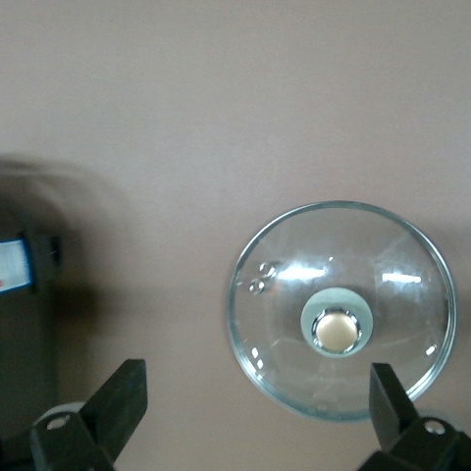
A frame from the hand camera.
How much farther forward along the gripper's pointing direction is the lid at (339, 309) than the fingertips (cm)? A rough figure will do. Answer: Around 19 centimeters to go.
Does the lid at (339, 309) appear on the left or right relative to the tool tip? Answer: Pretty sure it's right.
